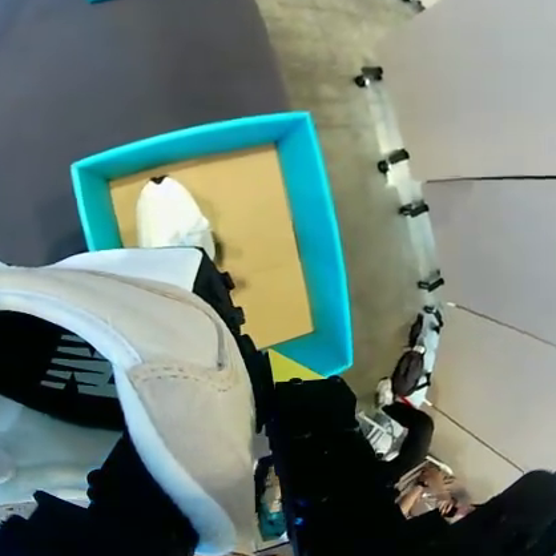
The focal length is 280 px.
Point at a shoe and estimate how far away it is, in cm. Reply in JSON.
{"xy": [170, 221], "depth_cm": 36.6}
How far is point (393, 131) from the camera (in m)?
1.338
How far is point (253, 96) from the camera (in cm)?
44.0
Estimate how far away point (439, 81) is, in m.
0.869
